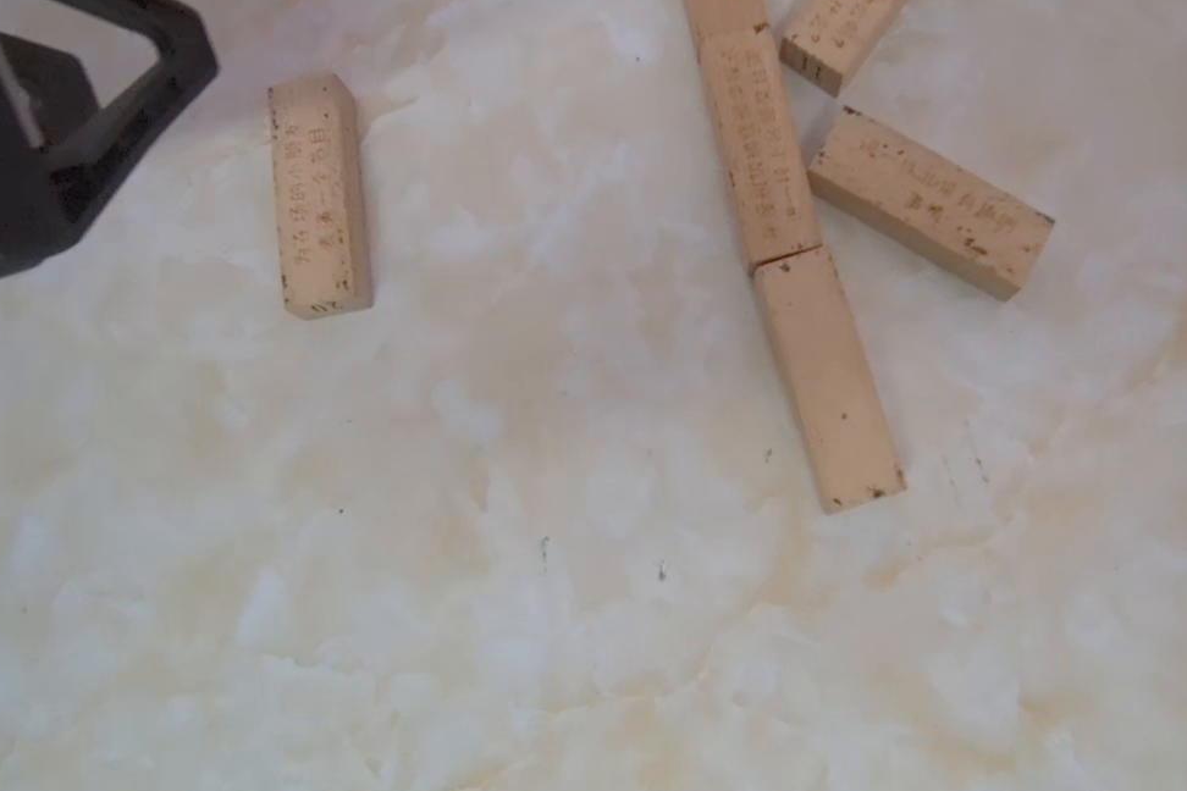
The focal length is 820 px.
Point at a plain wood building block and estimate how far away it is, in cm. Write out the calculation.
Position in the image: (318, 153)
Opposite edges: (308, 77), (329, 315)
Apparent span = √((329 − 308)² + (315 − 77)²) = 239 px
Physical span ≈ 7.9 cm
Depth = focal length × physical span / apparent span = 820 × 7.9 / 239 = 27.1 cm
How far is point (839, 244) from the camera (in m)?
0.28
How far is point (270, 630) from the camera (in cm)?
26.6
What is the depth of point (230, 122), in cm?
29.8
